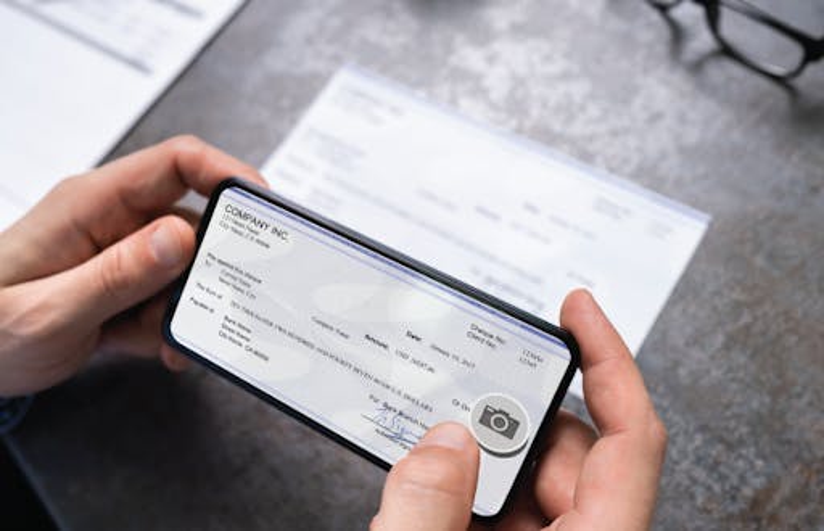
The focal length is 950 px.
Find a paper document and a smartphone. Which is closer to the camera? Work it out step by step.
Paper document: at (485, 203), depth ≈ 45.6 cm
Smartphone: at (364, 337), depth ≈ 37.0 cm
Compare the depths: 37.0 < 45.6
Answer: smartphone
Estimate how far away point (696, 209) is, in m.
0.45
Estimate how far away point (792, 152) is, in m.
0.46
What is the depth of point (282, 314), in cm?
37.6
